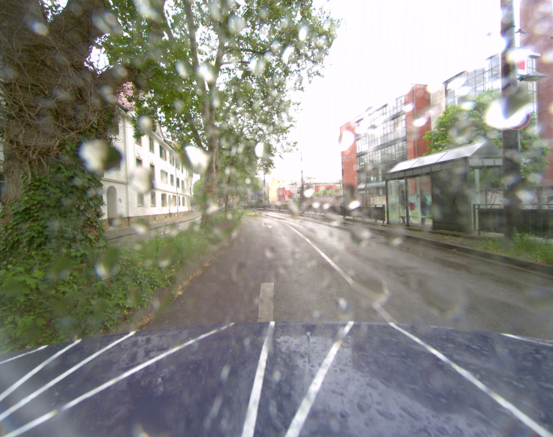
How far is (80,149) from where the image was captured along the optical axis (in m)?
3.14

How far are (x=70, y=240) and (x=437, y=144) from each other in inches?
1308

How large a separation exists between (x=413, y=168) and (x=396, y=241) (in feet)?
11.1

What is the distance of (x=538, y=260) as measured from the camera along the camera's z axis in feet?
16.9

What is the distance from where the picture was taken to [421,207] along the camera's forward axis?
10730 millimetres

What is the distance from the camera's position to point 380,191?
4018 centimetres

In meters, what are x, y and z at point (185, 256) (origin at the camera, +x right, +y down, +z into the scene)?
(-2.10, 0.87, 5.35)

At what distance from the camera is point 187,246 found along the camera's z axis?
6374 millimetres

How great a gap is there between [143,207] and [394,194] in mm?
21702

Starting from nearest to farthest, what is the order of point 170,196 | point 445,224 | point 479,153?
point 479,153
point 445,224
point 170,196

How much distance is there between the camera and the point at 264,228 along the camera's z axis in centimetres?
1542

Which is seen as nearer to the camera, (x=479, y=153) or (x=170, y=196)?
(x=479, y=153)

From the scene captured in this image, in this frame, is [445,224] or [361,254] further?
[445,224]

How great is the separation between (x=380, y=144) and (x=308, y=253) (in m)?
38.5

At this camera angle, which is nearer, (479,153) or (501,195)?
(479,153)

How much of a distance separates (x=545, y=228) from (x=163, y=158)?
3280cm

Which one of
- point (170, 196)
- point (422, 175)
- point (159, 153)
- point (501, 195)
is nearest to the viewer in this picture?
point (422, 175)

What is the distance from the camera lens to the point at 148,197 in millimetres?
23845

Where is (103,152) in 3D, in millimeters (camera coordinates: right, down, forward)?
(-2712, -1030, 3522)

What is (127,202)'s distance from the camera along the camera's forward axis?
19723 mm

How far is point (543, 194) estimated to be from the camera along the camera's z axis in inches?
511

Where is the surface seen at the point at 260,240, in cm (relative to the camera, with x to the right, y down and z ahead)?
(-76, 98, 1055)

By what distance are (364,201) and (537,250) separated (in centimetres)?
2733
